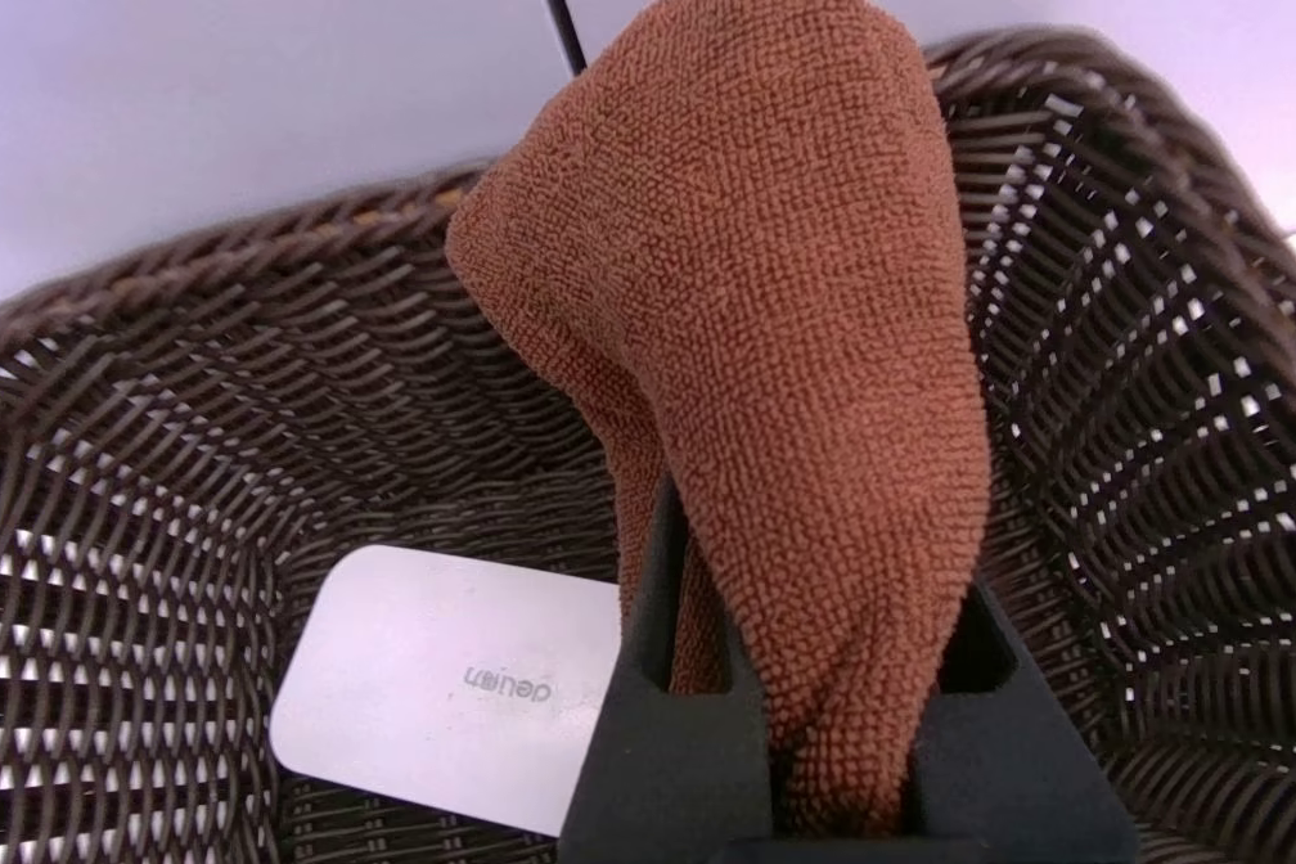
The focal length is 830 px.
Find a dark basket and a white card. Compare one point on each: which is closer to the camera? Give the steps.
Dark basket: pixel (241, 406), depth ≈ 22.6 cm
White card: pixel (441, 698), depth ≈ 20.0 cm
Depths: 20.0 < 22.6
Closer to the camera: white card
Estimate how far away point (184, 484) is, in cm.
23.0
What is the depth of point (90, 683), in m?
0.196
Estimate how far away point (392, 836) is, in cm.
22.1
